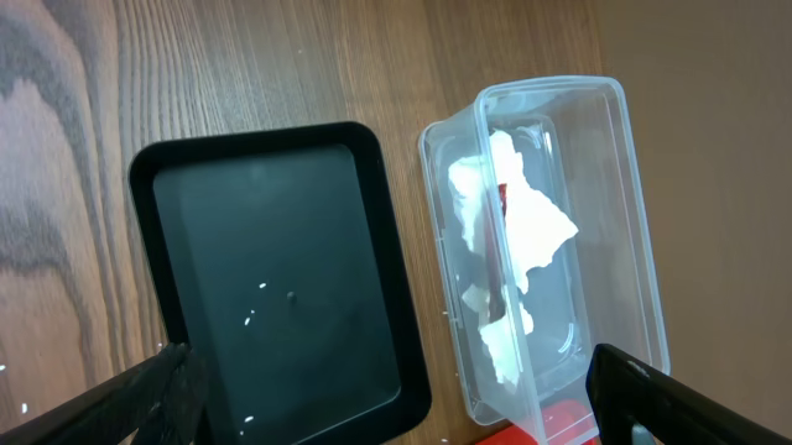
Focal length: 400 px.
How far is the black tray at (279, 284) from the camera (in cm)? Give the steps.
Real size ≈ 19.9 cm
Edge pixels: (163, 315), (403, 264)
Apparent size = √((403 − 163)² + (315 − 264)²) = 245 px
Distance from the camera = focal length × real size / apparent size = 400 × 19.9 / 245 = 32.5 cm
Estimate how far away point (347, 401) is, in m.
0.36
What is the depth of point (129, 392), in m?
0.07
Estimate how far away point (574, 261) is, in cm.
48.8
